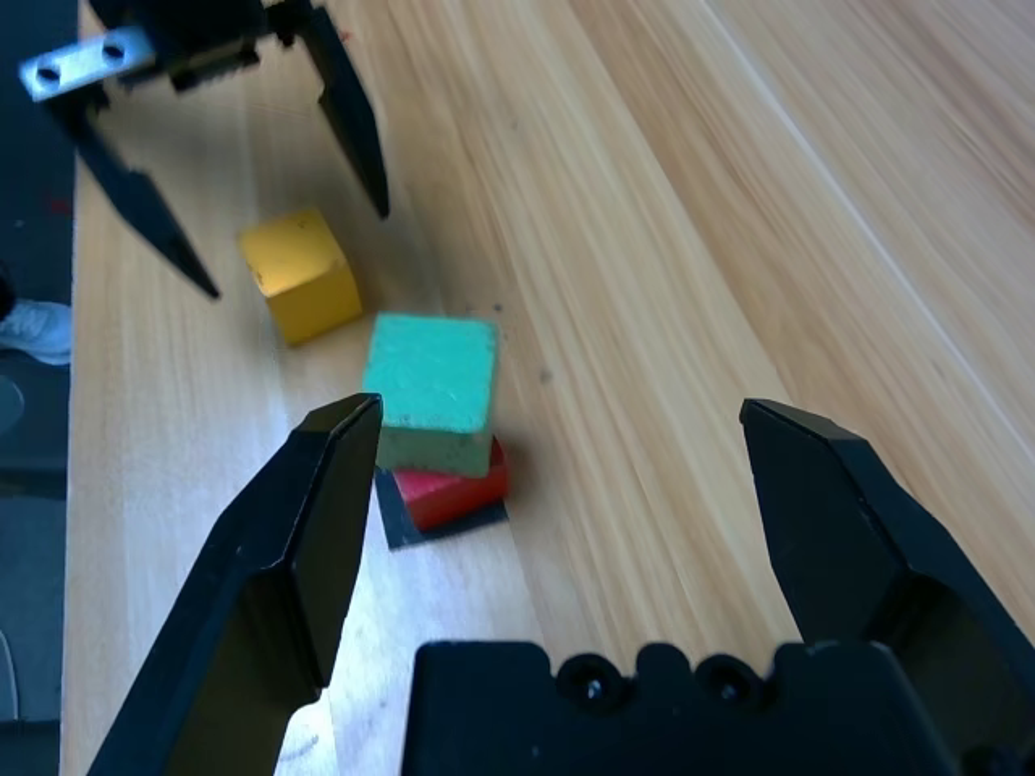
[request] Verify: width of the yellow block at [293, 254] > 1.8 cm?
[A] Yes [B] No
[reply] [A]
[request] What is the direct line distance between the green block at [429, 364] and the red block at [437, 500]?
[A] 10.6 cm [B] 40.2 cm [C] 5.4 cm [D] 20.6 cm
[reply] [C]
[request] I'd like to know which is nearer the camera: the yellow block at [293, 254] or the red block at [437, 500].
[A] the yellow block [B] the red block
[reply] [B]
